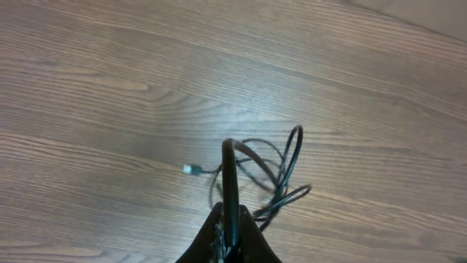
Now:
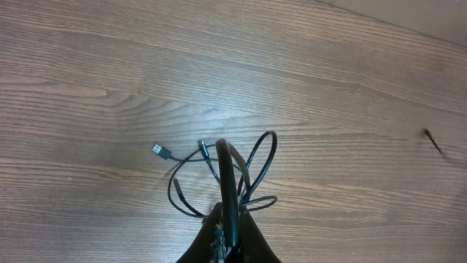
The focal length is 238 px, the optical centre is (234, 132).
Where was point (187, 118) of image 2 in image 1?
[221, 118]
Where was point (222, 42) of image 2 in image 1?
[262, 44]
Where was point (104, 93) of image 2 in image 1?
[146, 87]
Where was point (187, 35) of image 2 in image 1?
[228, 36]
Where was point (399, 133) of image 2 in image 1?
[443, 152]
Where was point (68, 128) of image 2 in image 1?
[110, 117]
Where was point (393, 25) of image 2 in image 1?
[446, 36]
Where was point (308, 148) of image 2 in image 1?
[340, 159]
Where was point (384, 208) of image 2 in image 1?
[419, 231]
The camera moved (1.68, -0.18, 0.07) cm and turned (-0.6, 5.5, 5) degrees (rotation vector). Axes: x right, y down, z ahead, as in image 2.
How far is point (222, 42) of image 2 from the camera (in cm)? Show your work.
Same point in image 1: (262, 44)
Lens distortion: small
Corrected for the turn = (262, 44) rotated by (0.6, -5.5, -5) degrees = (231, 41)
Parallax in x = 231 − 222 = 9 px, too small to triangulate
Depth ≈ 43.7 cm
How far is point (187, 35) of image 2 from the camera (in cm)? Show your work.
Same point in image 1: (228, 36)
Lens distortion: small
Corrected for the turn = (228, 36) rotated by (0.6, -5.5, -5) degrees = (196, 34)
Parallax in x = 196 − 187 = 9 px, too small to triangulate
Depth ≈ 42.1 cm
